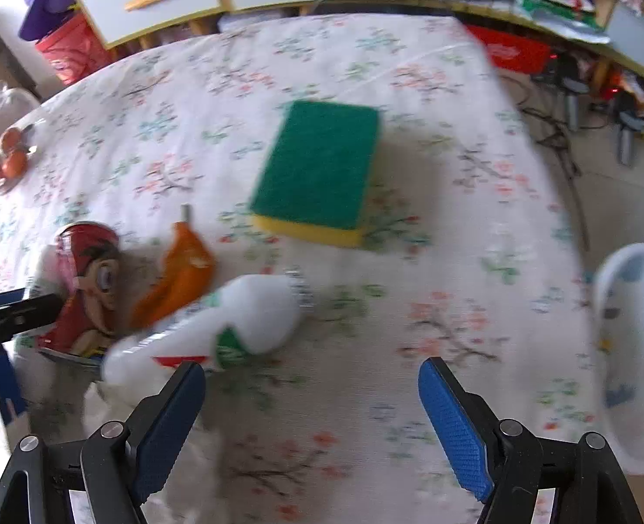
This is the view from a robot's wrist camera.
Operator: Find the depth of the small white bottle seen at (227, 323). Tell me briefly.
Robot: Roughly 132 millimetres from the viewpoint.
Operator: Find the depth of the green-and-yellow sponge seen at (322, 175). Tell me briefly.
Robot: Roughly 155 millimetres from the viewpoint.
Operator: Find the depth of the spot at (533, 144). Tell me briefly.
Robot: Roughly 190 millimetres from the viewpoint.
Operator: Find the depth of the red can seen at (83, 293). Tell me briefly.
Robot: Roughly 140 millimetres from the viewpoint.
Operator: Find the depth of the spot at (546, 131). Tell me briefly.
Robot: Roughly 588 millimetres from the viewpoint.
